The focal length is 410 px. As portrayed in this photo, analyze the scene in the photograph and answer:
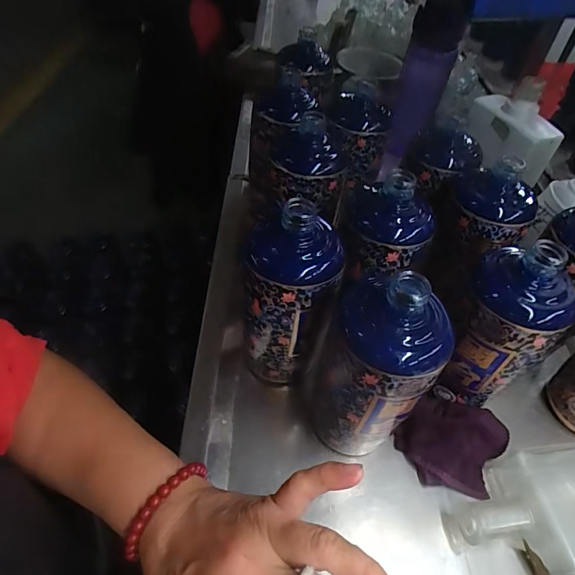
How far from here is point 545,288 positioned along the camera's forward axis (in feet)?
0.98

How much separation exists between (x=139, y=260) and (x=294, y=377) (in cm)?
79.5

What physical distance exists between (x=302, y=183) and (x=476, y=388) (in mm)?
244

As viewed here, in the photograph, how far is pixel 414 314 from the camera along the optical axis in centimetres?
25.9

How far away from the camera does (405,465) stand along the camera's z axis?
1.214 ft

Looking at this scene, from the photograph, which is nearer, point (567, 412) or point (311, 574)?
point (311, 574)

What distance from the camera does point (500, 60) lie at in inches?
41.34

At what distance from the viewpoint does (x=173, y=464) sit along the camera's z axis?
278 millimetres

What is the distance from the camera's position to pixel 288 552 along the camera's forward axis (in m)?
0.21

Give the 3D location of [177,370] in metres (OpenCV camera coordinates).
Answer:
(-0.247, 0.187, 0.925)

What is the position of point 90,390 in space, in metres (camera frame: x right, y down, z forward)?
(-0.157, 0.081, 0.327)

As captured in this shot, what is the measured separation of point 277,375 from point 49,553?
8.42 inches

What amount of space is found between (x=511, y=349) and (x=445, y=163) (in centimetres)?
22.0

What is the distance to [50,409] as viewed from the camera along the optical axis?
300 millimetres

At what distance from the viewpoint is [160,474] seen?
0.27 metres

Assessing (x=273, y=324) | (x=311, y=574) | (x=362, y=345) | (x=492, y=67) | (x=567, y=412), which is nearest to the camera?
(x=311, y=574)

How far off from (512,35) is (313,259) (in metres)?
1.06

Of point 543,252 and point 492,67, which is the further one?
point 492,67

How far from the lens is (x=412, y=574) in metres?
0.31

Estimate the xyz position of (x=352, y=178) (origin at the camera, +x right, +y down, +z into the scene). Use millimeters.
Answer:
(78, -132, 499)

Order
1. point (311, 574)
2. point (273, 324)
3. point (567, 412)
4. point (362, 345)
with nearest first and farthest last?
point (311, 574)
point (362, 345)
point (273, 324)
point (567, 412)

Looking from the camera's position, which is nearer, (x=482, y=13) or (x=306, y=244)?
(x=306, y=244)

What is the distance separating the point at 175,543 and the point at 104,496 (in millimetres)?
72
